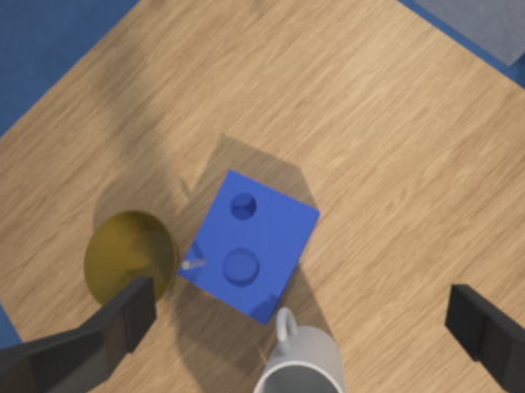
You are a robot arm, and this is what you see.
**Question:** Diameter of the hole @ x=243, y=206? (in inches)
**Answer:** 1.3

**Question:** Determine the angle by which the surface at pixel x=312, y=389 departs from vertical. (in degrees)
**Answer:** 90

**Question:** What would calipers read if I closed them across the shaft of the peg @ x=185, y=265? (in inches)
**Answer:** 0.3

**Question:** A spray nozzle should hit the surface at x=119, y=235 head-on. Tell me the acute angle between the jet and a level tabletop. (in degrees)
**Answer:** 27

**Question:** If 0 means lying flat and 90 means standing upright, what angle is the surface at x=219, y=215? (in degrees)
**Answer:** 0

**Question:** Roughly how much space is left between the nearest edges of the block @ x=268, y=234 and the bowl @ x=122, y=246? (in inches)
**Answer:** 0.2

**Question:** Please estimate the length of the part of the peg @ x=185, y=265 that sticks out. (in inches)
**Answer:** 1.5

